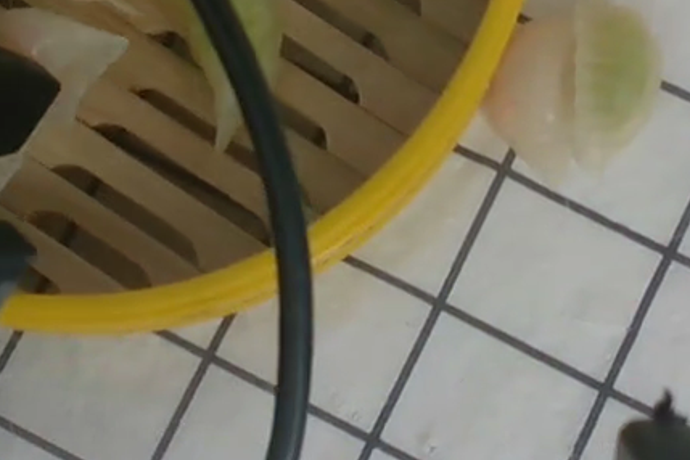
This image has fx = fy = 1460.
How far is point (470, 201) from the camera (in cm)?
38.4
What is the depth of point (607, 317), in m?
0.378
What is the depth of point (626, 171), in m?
0.384
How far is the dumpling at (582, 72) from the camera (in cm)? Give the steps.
Real size ≈ 4.7 cm
Edges: (518, 153), (633, 10)
Size in pixels = sqrt((633 - 518)^2 + (153 - 10)^2) = 184 px
Distance = focal length * real size / size in pixels = 1460 * 4.7 / 184 = 37.3 cm
